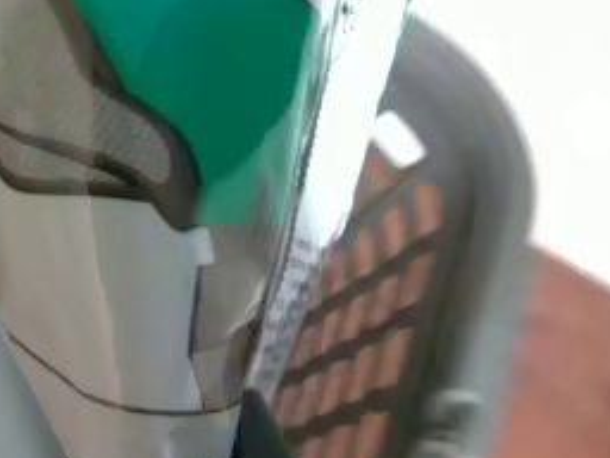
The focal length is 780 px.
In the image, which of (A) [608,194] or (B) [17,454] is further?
(A) [608,194]

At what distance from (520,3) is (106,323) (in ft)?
1.759

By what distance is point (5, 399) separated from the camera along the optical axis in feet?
1.400

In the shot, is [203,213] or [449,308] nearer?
[203,213]

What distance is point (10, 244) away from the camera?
65mm

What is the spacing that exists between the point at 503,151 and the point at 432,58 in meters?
0.051

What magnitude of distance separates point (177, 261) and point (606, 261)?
2.288 feet

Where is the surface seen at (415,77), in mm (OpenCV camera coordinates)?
(46, -66, 341)

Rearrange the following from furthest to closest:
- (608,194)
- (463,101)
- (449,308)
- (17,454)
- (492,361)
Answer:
(608,194)
(17,454)
(463,101)
(449,308)
(492,361)

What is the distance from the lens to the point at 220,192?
0.216 ft

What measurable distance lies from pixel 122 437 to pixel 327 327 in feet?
0.984

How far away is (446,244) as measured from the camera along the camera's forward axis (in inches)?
12.44

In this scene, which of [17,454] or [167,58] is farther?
[17,454]

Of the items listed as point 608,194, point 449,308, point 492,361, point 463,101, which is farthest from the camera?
point 608,194

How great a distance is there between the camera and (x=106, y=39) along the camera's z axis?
0.061 metres

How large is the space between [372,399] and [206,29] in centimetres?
24.4

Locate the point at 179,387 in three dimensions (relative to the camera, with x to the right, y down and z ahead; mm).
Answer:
(-11, 13, 67)

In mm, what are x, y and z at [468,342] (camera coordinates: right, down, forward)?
(52, 37, 272)

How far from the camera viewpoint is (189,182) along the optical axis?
6.4cm

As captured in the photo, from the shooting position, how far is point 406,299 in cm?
31.6

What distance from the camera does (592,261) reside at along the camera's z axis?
0.716 meters

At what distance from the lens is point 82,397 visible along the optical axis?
0.067 m
